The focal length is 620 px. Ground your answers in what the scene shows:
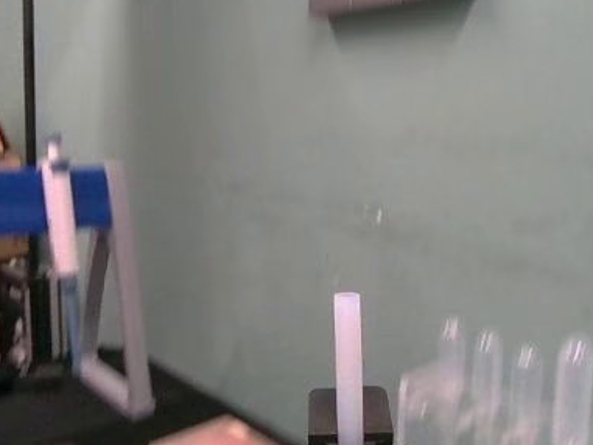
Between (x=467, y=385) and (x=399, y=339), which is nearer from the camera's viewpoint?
(x=467, y=385)

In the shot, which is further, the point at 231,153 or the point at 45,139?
the point at 45,139

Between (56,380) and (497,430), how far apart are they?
0.325 meters

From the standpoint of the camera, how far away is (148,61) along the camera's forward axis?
51.01 inches

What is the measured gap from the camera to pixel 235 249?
1.131 metres

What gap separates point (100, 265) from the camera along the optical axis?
0.735 m

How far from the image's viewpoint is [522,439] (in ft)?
0.942

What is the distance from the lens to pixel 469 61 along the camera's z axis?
0.739 meters

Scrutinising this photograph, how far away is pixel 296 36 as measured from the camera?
95.9cm

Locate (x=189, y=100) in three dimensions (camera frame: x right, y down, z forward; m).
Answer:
(-0.211, -0.241, 1.198)

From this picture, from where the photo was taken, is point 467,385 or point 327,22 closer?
point 467,385

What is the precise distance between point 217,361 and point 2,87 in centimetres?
140.1

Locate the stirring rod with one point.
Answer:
[346,367]

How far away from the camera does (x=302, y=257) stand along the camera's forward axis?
999 mm

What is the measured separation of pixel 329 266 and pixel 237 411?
0.317 m

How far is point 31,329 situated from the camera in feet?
4.953

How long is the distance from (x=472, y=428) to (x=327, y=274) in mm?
653

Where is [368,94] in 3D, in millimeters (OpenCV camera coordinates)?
(102, -183, 863)
